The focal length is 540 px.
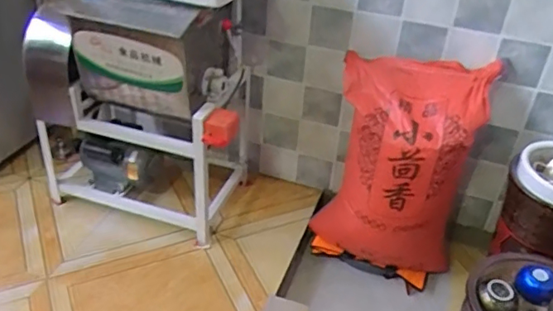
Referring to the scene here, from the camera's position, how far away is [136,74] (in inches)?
59.72

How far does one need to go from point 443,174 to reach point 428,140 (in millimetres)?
130

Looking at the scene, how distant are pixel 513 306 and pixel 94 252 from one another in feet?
4.134

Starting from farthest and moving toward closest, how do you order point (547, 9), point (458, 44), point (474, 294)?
point (458, 44)
point (547, 9)
point (474, 294)

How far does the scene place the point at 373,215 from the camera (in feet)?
5.498

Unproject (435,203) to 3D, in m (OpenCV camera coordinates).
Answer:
(0.481, 0.144, 1.621)

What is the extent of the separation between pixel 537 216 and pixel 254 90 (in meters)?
1.052

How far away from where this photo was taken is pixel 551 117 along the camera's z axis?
5.411 ft

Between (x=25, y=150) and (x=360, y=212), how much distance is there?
1.123 m

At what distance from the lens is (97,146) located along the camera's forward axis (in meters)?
1.676

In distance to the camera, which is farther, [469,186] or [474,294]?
[469,186]

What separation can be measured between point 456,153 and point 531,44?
1.357 ft

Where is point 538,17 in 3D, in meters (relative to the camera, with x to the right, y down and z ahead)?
(0.758, -0.399, 1.555)

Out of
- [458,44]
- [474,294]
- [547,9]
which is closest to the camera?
[474,294]

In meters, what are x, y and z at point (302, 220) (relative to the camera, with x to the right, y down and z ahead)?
(0.094, 0.234, 1.933)

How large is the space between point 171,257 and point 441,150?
874 mm

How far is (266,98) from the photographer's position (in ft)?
6.869

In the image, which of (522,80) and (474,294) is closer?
(474,294)

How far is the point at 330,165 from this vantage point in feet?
6.683

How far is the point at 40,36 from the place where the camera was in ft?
5.403

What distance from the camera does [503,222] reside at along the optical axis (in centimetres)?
155.3

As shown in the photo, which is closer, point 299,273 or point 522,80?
point 522,80

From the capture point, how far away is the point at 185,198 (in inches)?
75.39
